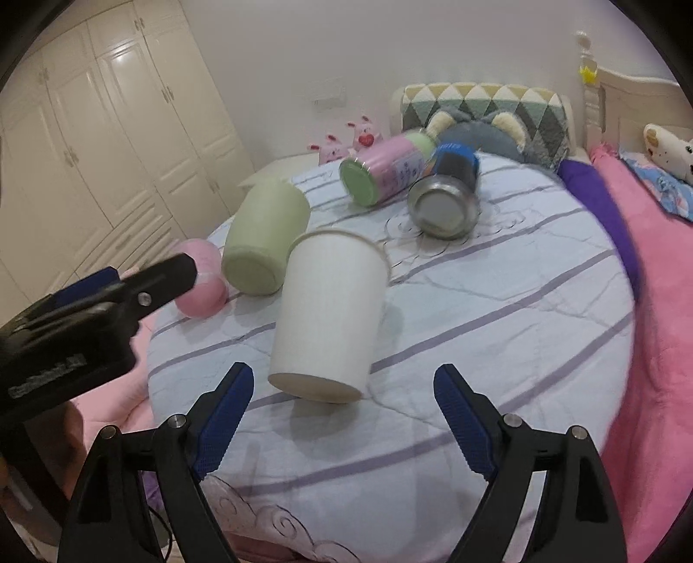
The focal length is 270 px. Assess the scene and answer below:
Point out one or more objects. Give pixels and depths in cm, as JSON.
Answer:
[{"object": "round striped table", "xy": [498, 329], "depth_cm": 14.8}, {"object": "white paper cup", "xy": [329, 312], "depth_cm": 13.5}]

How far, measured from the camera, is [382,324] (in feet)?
0.599

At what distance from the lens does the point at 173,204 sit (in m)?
1.501

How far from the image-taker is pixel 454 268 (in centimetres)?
19.7

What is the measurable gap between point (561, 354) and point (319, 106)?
1.569 m

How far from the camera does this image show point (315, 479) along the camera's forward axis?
4.69 inches

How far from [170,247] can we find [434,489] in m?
1.980

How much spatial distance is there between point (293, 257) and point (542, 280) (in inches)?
7.19

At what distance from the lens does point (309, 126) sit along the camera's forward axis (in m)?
1.359

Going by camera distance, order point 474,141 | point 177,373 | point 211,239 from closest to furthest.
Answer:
1. point 177,373
2. point 211,239
3. point 474,141

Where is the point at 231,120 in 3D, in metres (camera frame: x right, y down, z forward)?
(-0.849, -1.357, 1.603)

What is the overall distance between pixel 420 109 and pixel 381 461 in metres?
1.106

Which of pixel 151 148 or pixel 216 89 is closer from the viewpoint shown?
pixel 151 148

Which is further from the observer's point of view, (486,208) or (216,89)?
(216,89)

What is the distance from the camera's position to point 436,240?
22.6 cm

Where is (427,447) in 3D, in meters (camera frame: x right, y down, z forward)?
(0.044, 0.077, 0.116)

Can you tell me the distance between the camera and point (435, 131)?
76.2cm

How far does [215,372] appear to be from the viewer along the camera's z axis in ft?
0.637
